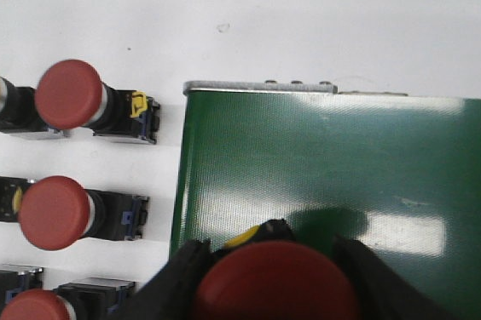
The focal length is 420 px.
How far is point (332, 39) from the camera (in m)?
0.280
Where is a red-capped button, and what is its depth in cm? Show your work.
Position in the image: (55, 209)
Edges: (54, 176), (54, 249)
Apparent span = 249 - 176 = 73 px
True span: about 3.7 cm
Depth = focal length * true span / apparent span = 420 * 3.7 / 73 = 21.3 cm
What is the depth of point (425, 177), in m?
0.192
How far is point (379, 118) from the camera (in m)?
0.199
